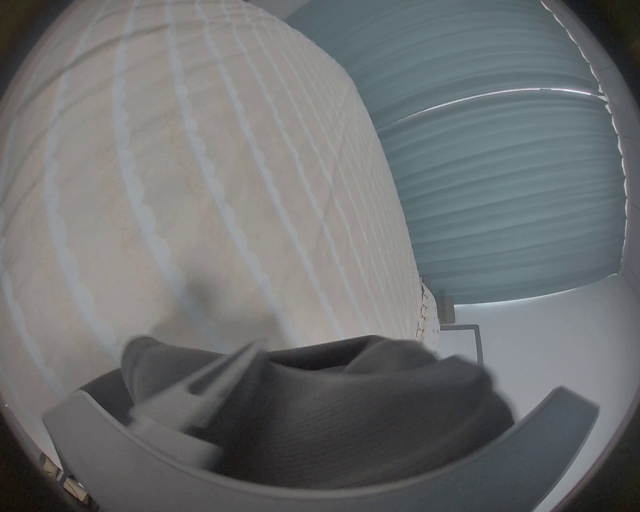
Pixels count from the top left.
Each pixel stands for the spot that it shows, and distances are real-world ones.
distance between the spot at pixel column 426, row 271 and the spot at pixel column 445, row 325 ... 52 cm
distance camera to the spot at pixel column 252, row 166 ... 20 cm
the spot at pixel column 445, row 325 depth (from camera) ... 122 cm
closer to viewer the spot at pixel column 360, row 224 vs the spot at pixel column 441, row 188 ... the spot at pixel column 360, row 224
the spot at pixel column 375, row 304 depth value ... 43 cm
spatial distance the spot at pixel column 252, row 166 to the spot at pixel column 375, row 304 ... 41 cm
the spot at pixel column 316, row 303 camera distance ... 26 cm
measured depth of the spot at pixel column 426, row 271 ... 147 cm
